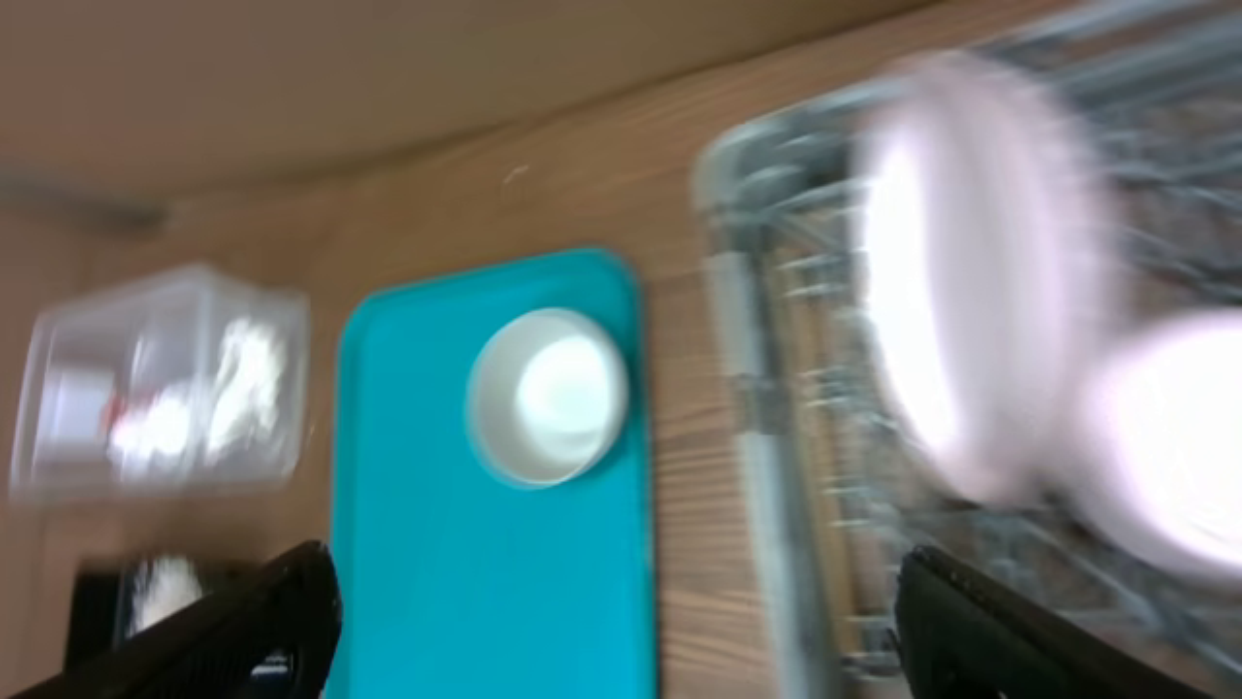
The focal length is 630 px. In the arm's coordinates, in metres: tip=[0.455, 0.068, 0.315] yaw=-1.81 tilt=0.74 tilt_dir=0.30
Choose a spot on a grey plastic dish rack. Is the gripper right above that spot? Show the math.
Grey plastic dish rack: pixel (1140, 61)
Where the gripper would land: (843, 496)
Gap right in the picture ≈ 0.155 m
Gap up in the picture ≈ 0.212 m
Picture right, in the arm's axes = (cos(yaw), sin(yaw)) = (cos(-1.81), sin(-1.81)) = (-0.237, -0.972)
Picture up, in the arm's axes = (-sin(yaw), cos(yaw)) = (0.972, -0.237)
Move = gap right × picture right + gap up × picture up = 0.155 × (-0.237, -0.972) + 0.212 × (0.972, -0.237) = (0.169, -0.201) m
New position = tip + move = (0.455, 0.068) + (0.169, -0.201) = (0.624, -0.133) m
Distance to move = √(0.169² + (-0.201)²) = 0.263 m
Lined up (within 0.02 m)? 0.263 ≥ 0.02, so no
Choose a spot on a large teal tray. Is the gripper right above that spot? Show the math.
Large teal tray: pixel (493, 571)
Where the gripper would land: (843, 496)
Gap right in the picture ≈ -0.261 m
Gap up in the picture ≈ -0.063 m
Picture right, in the arm's axes = (cos(yaw), sin(yaw)) = (cos(-1.81), sin(-1.81)) = (-0.237, -0.972)
Picture up, in the arm's axes = (-sin(yaw), cos(yaw)) = (0.972, -0.237)
Move = gap right × picture right + gap up × picture up = -0.261 × (-0.237, -0.972) + (-0.063) × (0.972, -0.237) = (0.001, 0.269) m
New position = tip + move = (0.455, 0.068) + (0.001, 0.269) = (0.456, 0.337) m
Distance to move = √(0.001² + 0.269²) = 0.269 m
Lined up (within 0.02 m)? 0.269 ≥ 0.02, so no
